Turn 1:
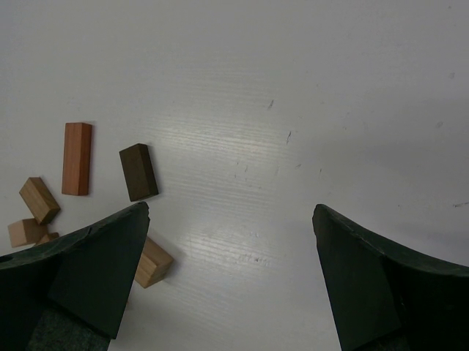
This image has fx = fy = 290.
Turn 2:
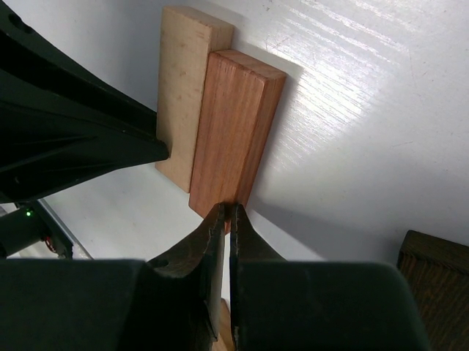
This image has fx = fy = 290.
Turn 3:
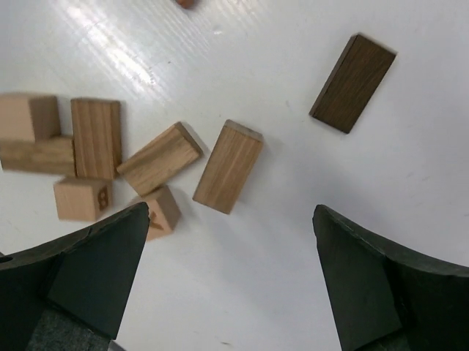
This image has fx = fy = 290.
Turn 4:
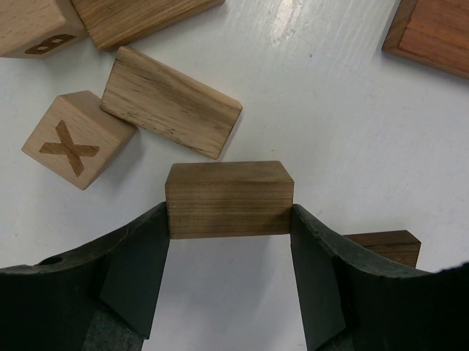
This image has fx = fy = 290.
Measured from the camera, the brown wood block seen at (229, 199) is 5 in away.
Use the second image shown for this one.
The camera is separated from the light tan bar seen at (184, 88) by 5 in.
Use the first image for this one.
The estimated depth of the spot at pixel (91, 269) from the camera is 4 in.
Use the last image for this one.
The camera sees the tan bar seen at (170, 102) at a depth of 5 in.
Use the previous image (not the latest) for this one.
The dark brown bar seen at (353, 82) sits 7 in from the camera.
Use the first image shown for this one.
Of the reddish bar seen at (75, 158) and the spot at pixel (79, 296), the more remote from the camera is the reddish bar seen at (75, 158).
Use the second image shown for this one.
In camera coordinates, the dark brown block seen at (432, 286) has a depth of 4 in.
